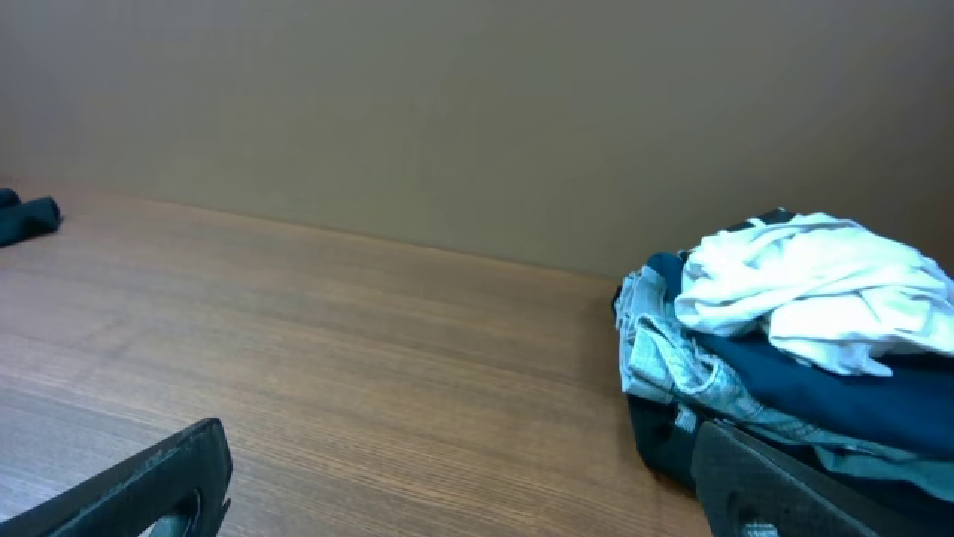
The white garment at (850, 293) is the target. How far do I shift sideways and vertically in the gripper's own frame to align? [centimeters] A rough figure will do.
right by 26, down by 8

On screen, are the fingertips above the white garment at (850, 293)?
no

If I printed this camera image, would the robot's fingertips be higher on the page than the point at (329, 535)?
yes

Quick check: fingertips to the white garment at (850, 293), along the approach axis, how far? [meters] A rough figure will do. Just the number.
0.22

